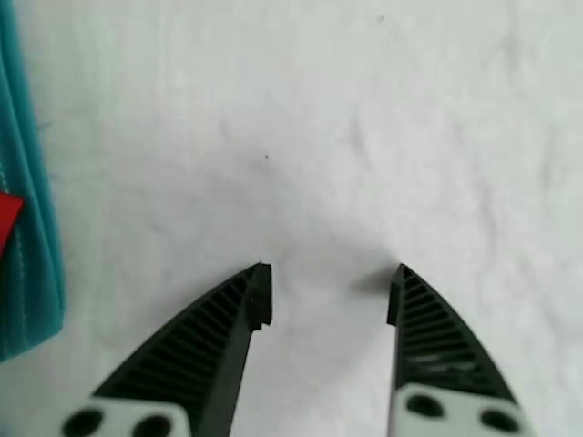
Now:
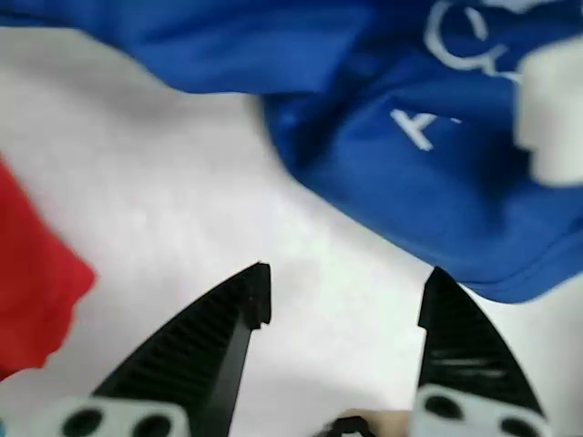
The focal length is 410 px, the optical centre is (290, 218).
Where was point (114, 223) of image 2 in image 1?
[66, 359]
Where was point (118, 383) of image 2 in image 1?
on the gripper
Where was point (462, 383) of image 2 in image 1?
on the gripper
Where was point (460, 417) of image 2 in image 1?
on the gripper
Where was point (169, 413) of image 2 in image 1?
on the gripper
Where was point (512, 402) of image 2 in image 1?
on the gripper
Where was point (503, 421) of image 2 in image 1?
on the gripper
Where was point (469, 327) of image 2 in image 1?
on the gripper
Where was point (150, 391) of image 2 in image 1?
on the gripper
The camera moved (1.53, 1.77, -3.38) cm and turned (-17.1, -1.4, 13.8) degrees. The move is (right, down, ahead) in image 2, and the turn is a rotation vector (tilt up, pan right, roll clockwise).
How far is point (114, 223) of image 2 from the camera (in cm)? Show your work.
Match in image 1: (66, 359)
Lens distortion: small
With the camera's turn undone = (66, 359) rotated by (17.1, 1.4, -13.8) degrees = (116, 275)
Parallax in y = 275 − 223 = 52 px
Pixels from centre = 275 − 218 = 57 px
Depth = (focal length × move down − pixels from centre × move ahead) ÷ parallax = (410 × 1.77 − 57 × (-3.38)) ÷ 52 = (725.7 − (-192.66)) ÷ 52 = 918.36 ÷ 52 = 17.7 cm
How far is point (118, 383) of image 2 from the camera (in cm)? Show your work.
Match in image 1: it moves with the camera, so can't triangulate
Depth ≈ 8.2 cm
